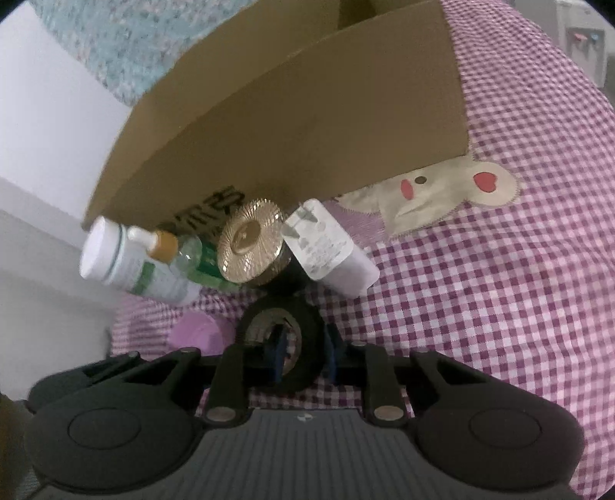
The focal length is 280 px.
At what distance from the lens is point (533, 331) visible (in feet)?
0.349

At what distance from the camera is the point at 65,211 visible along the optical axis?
602mm

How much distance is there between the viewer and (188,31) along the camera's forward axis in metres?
0.631

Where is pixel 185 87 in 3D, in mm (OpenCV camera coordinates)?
(-150, -219, 289)

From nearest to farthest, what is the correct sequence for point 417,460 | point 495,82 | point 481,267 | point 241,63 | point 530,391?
point 417,460 < point 530,391 < point 481,267 < point 495,82 < point 241,63

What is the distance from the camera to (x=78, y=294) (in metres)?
0.852

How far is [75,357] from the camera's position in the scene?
31.89 inches

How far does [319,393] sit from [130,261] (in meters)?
0.159

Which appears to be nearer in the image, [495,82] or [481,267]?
[481,267]

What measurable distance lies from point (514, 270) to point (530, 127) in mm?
107

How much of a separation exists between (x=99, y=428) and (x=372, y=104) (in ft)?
0.528

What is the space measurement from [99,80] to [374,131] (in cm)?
114.5

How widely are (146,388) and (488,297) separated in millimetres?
151

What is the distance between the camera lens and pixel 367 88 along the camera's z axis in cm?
11.5

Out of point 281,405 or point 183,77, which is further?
point 183,77

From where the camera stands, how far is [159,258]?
0.168 m

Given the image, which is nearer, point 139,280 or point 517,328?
point 517,328

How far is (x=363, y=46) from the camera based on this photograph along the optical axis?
0.094 m

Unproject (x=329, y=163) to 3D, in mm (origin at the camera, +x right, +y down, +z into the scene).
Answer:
(15, -59, 166)

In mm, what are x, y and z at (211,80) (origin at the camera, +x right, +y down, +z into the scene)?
(-114, -221, 287)

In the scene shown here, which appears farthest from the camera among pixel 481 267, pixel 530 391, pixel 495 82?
pixel 495 82

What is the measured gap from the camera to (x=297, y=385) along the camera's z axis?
0.147 meters

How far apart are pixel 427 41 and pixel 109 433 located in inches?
6.61
